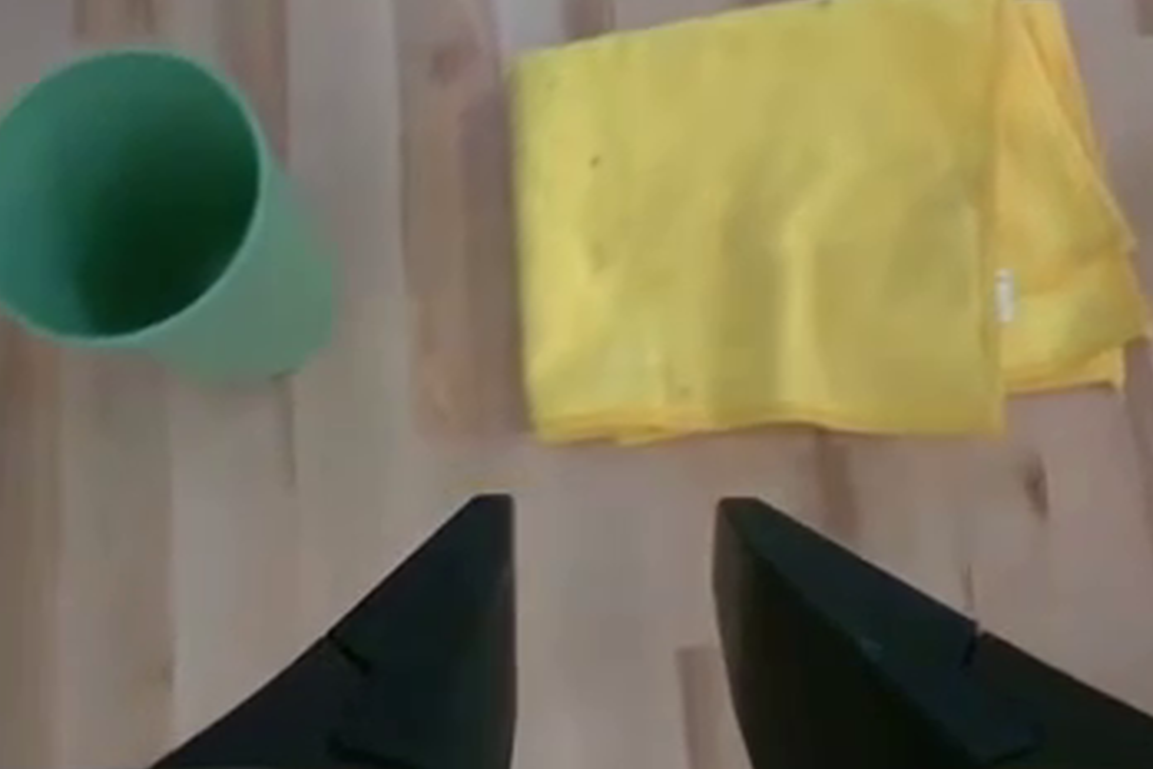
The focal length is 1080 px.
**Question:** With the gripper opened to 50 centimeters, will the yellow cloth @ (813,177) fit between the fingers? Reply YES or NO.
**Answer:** YES.

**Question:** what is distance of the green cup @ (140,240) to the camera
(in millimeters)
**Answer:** 374 millimeters.

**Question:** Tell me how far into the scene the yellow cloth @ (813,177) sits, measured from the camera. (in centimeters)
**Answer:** 39.1 centimeters.

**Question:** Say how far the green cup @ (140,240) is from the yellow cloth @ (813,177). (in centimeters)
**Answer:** 24.0 centimeters.

